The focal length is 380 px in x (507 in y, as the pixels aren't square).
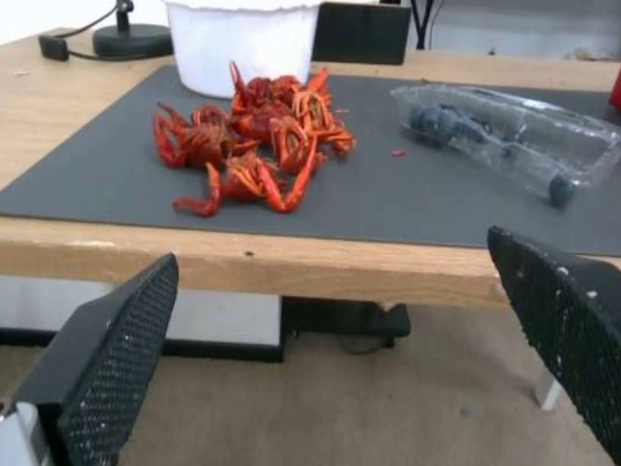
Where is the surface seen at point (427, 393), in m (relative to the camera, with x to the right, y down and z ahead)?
(0.358, 0.368, 1.160)

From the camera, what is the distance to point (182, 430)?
1.03m

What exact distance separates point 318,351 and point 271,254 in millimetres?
1047

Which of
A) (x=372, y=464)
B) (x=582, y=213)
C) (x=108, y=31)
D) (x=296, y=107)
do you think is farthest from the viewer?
(x=372, y=464)

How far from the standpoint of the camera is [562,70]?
74.4 centimetres

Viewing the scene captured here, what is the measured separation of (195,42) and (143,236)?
0.884 feet

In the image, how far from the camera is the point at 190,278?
25.3 centimetres

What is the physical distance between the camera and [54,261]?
0.25 meters

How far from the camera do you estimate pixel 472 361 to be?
4.129 feet

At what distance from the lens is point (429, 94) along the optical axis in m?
0.44

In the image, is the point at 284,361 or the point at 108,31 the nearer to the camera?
the point at 108,31

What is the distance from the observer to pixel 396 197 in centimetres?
31.6

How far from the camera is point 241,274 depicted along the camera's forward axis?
9.89 inches

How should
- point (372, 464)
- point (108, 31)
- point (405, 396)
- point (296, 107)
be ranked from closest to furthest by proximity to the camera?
1. point (296, 107)
2. point (108, 31)
3. point (372, 464)
4. point (405, 396)

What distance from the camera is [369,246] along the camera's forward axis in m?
0.27

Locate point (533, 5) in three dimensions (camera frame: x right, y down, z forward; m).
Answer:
(1.578, -1.204, 2.625)

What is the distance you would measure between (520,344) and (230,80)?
1277 millimetres

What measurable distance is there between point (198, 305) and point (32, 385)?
112.0 centimetres

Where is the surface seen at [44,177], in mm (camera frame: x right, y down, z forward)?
(-230, -36, 311)

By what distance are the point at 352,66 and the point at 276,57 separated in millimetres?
246

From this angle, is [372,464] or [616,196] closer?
[616,196]

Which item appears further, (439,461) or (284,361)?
(284,361)

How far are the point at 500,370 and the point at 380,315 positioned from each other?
405 mm
